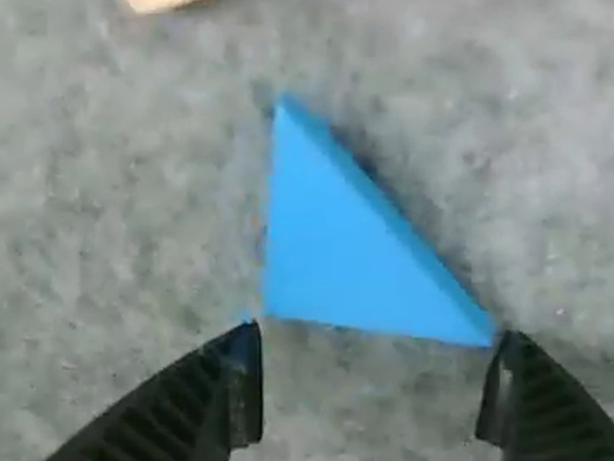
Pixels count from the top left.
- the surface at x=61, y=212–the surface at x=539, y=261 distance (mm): 77
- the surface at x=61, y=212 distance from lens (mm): 123
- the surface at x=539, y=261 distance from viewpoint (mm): 122
